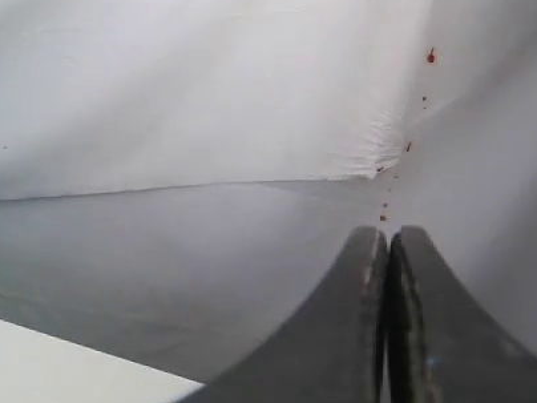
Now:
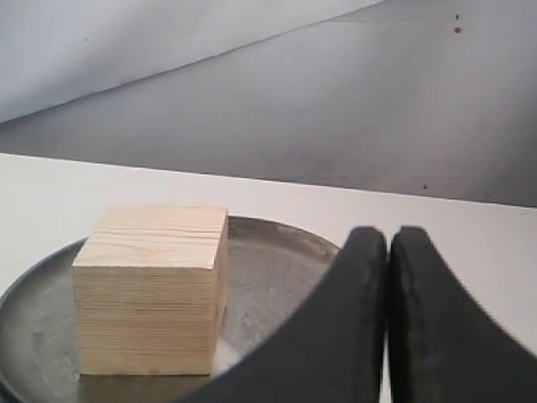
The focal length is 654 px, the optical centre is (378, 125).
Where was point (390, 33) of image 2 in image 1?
[316, 209]
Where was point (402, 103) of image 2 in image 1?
[311, 277]
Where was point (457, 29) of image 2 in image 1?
[383, 217]
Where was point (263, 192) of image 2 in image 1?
[137, 383]
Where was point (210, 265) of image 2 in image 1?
out of view
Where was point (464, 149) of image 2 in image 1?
hidden
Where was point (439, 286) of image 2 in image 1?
on the gripper
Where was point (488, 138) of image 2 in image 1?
hidden
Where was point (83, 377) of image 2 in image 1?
out of view
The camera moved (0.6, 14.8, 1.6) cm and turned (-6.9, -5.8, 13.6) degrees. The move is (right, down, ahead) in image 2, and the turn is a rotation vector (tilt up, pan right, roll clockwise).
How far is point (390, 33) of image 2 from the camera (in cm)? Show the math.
Match in image 1: (316, 209)
Lens distortion: small
Corrected for the turn = (316, 209) rotated by (6.9, 5.8, -13.6) degrees = (394, 135)
Disparity in y = 135 − 33 = 102 px
Pixels from centre = 135 − 125 = 10 px
Depth = (focal length × move down − pixels from centre × move ahead) / disparity = (654 × 14.8 − 10 × 1.6) / 102 = (9679.2 − 16) / 102 = 9663.2 / 102 = 94.7 cm
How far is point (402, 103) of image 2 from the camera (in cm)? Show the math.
Match in image 1: (311, 277)
Lens distortion: small
Corrected for the turn = (311, 277) rotated by (6.9, 5.8, -13.6) degrees = (405, 200)
Disparity in y = 200 − 103 = 97 px
Pixels from centre = 200 − 125 = 75 px
Depth = (focal length × move down − pixels from centre × move ahead) / disparity = (654 × 14.8 − 75 × 1.6) / 97 = (9679.2 − 120) / 97 = 9559.2 / 97 = 98.5 cm
